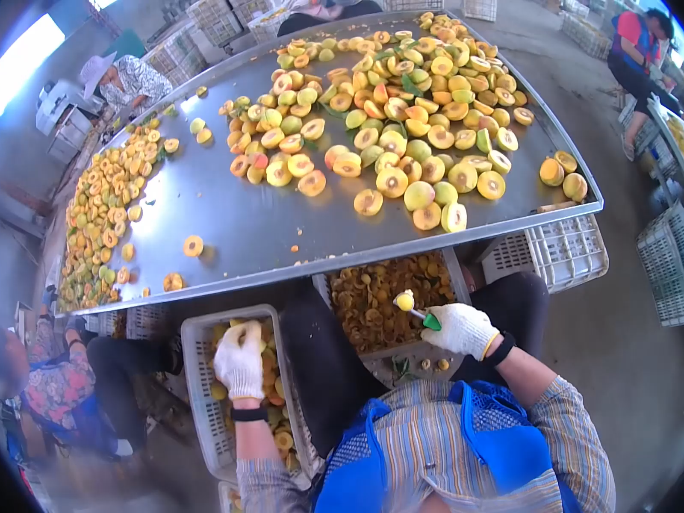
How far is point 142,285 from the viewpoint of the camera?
64.4 cm

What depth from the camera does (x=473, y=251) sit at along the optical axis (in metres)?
0.826

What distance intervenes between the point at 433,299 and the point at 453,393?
32.5cm

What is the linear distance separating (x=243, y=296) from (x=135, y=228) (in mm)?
490

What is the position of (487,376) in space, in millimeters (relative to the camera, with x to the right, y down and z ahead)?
(300, 252, 444)

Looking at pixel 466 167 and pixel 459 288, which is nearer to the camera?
pixel 466 167

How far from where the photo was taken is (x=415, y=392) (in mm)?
397

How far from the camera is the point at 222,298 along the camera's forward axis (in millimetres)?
954

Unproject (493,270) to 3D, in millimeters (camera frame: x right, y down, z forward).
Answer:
(533, 51, 816)

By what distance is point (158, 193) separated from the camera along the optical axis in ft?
2.437

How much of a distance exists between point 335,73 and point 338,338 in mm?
762

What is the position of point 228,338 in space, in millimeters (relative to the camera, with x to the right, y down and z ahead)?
(-202, 146, 418)

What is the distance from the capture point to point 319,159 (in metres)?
0.628

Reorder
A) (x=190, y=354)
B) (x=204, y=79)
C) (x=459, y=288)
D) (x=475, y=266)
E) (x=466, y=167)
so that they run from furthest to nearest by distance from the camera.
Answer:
1. (x=204, y=79)
2. (x=475, y=266)
3. (x=190, y=354)
4. (x=459, y=288)
5. (x=466, y=167)

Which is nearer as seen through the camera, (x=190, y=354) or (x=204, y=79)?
(x=190, y=354)

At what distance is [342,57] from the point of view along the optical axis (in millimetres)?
812

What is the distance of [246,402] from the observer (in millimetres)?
346

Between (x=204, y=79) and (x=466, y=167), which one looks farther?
(x=204, y=79)

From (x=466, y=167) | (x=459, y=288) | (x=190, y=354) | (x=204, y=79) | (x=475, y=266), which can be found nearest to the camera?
(x=466, y=167)

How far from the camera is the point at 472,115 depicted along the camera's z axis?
0.534 m

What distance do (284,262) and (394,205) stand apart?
0.264 metres

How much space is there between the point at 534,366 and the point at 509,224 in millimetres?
259

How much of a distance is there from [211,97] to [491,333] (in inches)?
50.07
